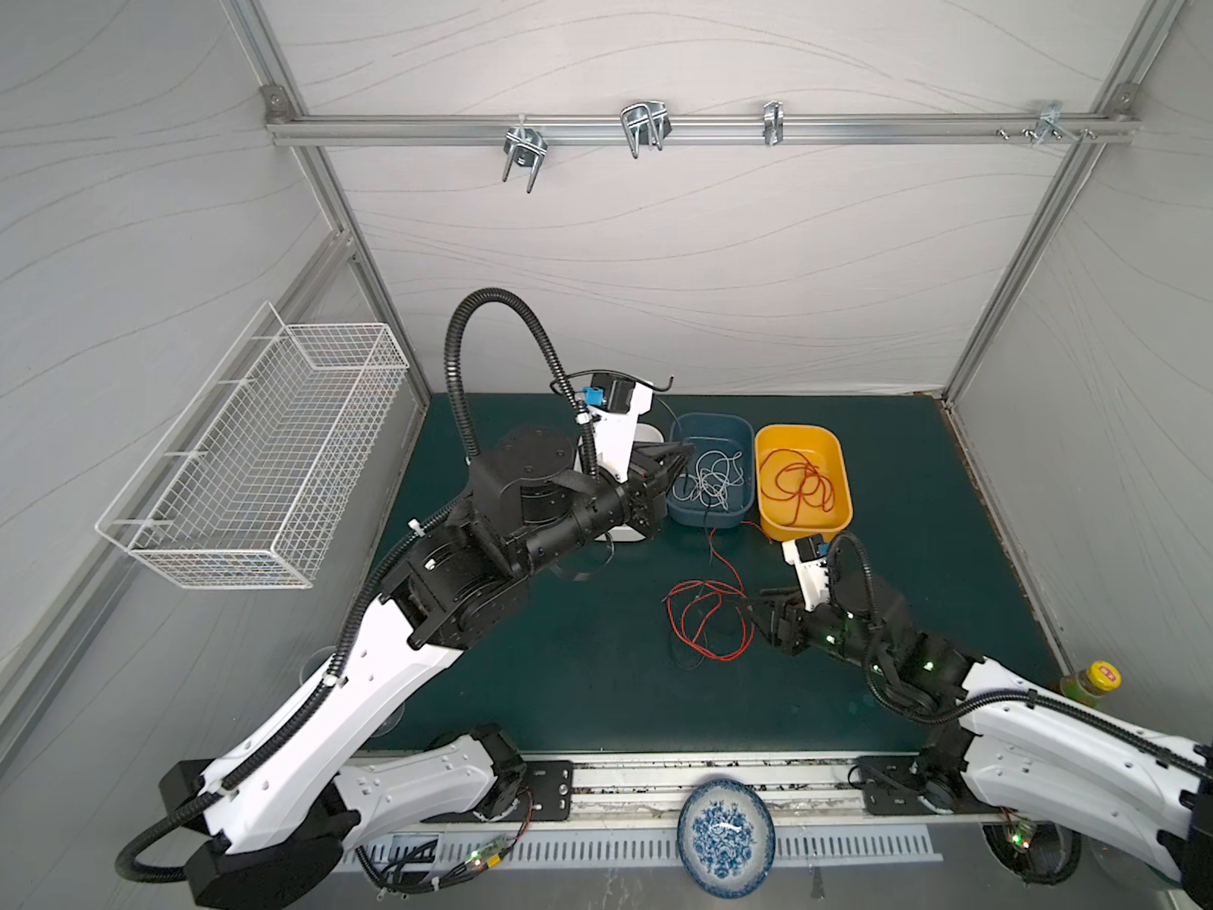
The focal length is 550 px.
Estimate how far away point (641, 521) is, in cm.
50.2
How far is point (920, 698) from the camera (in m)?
0.58
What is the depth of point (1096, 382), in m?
0.87
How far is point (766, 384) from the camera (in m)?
1.23
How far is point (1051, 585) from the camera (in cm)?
97.8
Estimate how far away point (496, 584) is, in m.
0.41
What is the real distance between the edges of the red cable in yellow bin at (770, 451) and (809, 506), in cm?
13.8
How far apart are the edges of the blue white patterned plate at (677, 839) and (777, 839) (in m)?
0.12
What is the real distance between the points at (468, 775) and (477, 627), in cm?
31.5
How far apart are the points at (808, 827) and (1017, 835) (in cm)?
28.3
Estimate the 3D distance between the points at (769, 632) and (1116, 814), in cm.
36.1
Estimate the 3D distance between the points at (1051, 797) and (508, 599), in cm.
57.6
